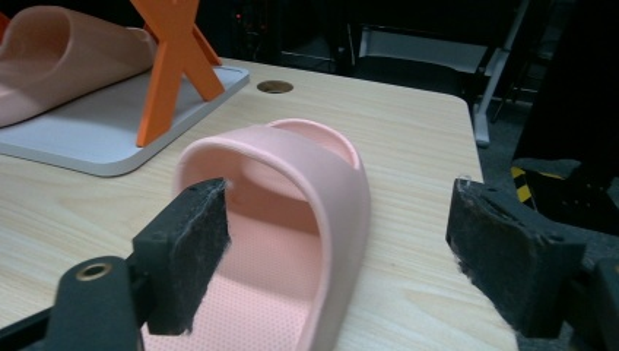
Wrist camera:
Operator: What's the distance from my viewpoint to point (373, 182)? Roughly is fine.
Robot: 10 inches
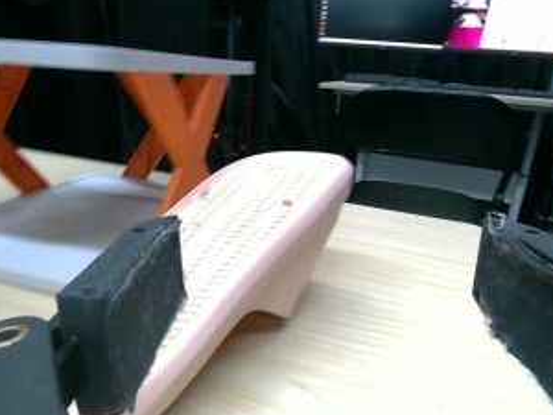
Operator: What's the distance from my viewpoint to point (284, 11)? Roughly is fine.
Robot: 74 inches
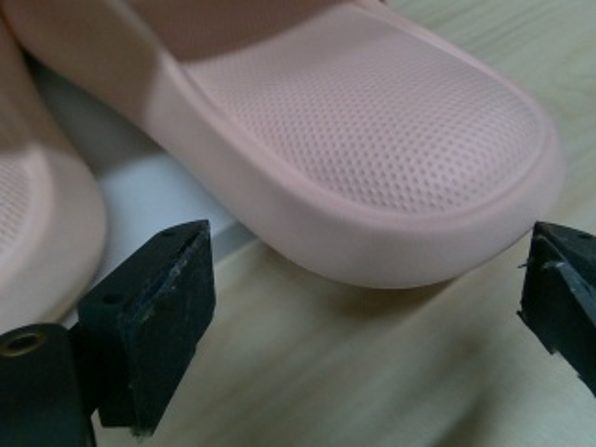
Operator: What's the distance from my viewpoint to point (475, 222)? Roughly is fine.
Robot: 4 inches
